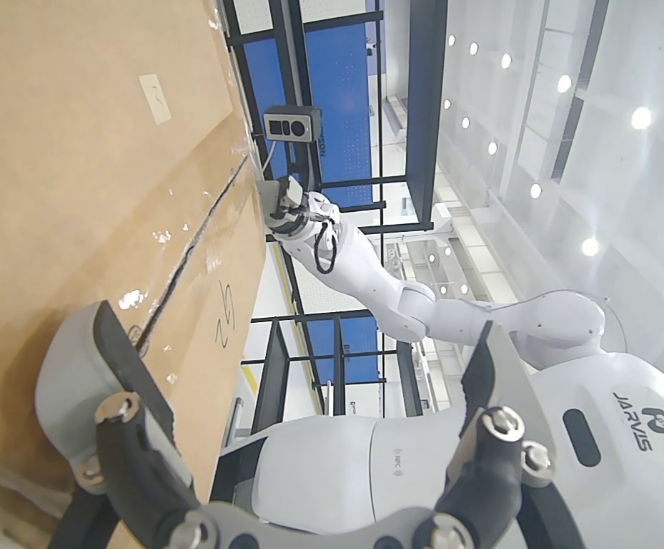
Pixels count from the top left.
From the lens, the spot at (476, 38) is about 5.61 m away.
From the viewpoint of this photo, the spot at (38, 548) is 0.08 m away.
The image puts the spot at (593, 159) at a depth of 4.28 m.
The 3D distance between the spot at (267, 414) and the spot at (494, 21) comes to 6.42 m.
Seen from the camera, the spot at (267, 414) lies at a depth of 1.43 m.
Seen from the camera, the spot at (163, 500) lies at a depth of 0.06 m.
